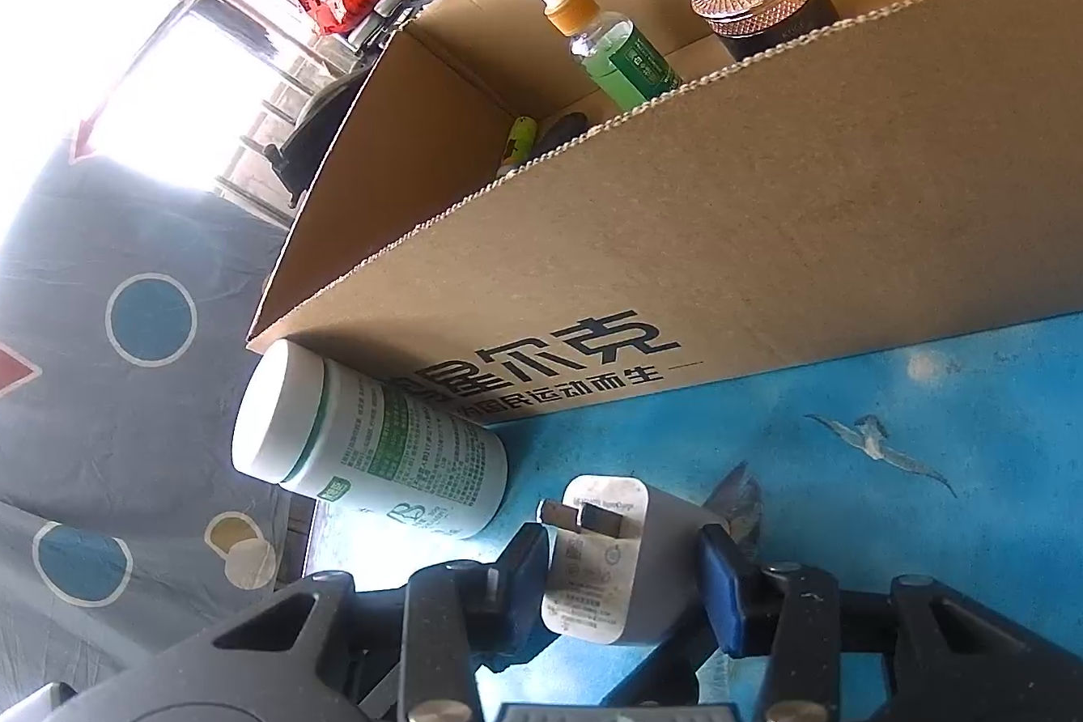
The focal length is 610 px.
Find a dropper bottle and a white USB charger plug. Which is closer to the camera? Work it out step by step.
Dropper bottle: at (602, 40), depth ≈ 24.4 cm
White USB charger plug: at (602, 566), depth ≈ 12.9 cm
Comparison: 12.9 < 24.4
Closer: white USB charger plug
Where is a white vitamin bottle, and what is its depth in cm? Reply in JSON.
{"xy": [367, 443], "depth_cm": 20.7}
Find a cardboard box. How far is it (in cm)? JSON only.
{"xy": [772, 210], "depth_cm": 12.3}
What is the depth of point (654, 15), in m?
0.285
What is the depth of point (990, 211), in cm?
11.2
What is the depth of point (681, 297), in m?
0.160
